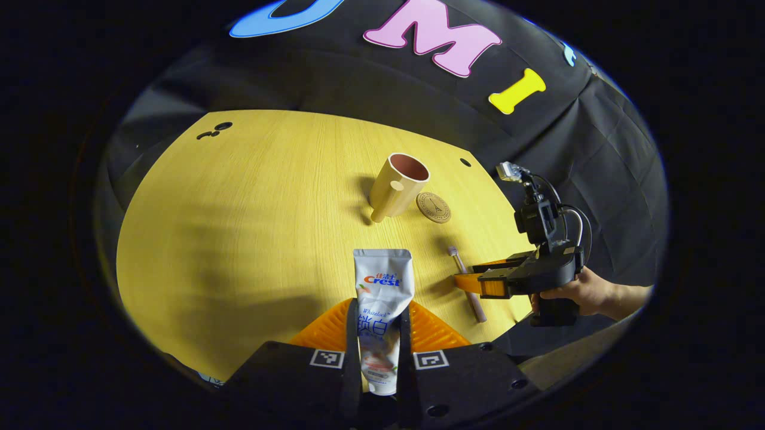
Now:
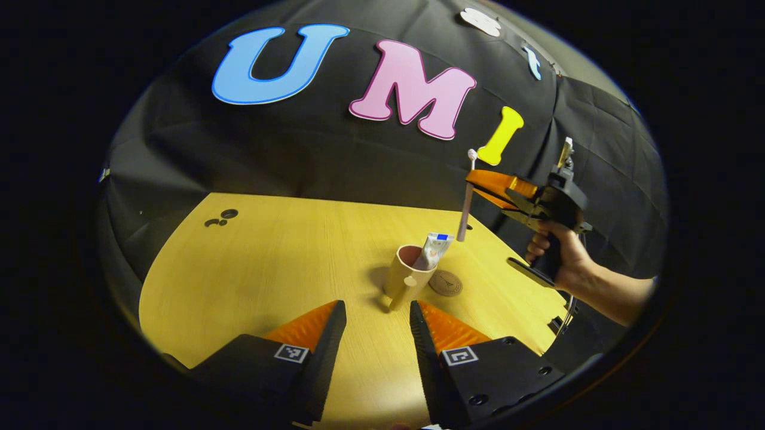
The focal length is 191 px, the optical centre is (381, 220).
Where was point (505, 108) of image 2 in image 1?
[528, 70]
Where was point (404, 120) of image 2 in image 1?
[418, 51]
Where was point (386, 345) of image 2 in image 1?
hidden
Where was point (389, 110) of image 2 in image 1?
[404, 41]
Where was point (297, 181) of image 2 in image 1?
[298, 95]
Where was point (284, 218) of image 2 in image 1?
[277, 128]
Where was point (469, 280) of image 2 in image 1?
[459, 212]
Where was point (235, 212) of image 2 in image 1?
[229, 124]
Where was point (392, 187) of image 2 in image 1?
[395, 110]
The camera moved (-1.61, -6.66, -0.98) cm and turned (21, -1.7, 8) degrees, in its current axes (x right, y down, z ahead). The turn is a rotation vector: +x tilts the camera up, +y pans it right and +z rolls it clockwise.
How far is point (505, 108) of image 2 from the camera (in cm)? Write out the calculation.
Same point in image 1: (528, 70)
Lens distortion: too large to triangulate
Depth by eye ≈ 50.7 cm
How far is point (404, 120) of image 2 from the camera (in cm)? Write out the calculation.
Same point in image 1: (418, 51)
Lens distortion: too large to triangulate
Depth by eye ≈ 48.7 cm
